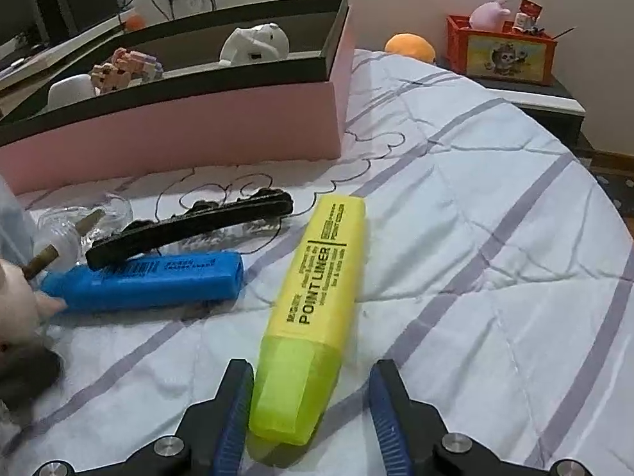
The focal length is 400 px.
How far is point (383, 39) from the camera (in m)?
1.14
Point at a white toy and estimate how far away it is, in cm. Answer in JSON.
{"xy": [256, 42], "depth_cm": 25.3}
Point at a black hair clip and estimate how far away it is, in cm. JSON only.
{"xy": [188, 224], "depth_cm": 16.2}
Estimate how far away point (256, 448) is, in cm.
10.7
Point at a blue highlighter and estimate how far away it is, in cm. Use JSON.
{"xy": [150, 278], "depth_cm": 14.6}
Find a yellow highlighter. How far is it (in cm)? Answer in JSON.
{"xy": [309, 308], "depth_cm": 12.0}
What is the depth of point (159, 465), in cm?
6.8
